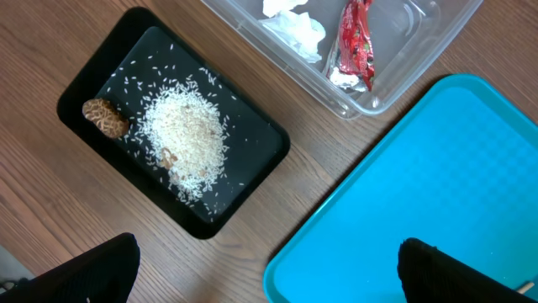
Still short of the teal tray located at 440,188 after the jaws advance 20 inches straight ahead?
No
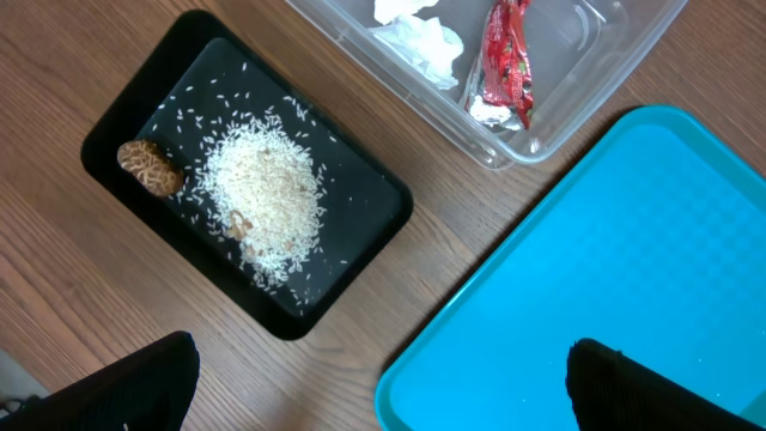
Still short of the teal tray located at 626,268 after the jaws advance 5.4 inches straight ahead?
Yes
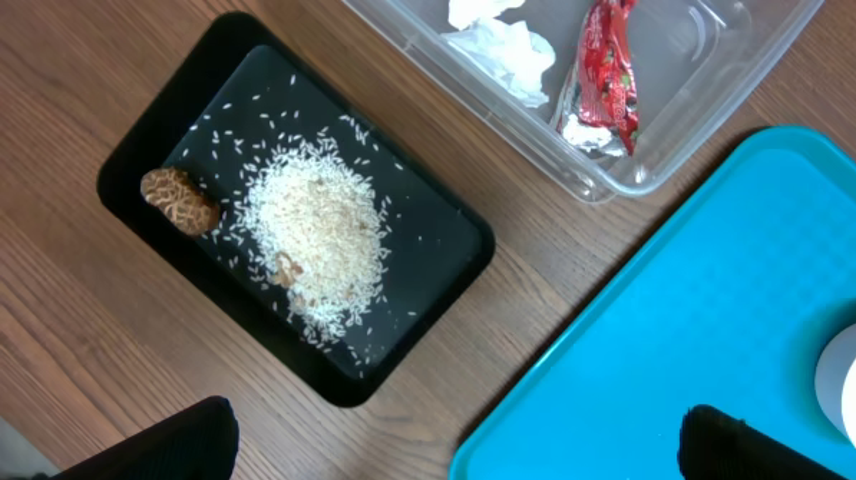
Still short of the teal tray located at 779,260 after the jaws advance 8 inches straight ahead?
Yes
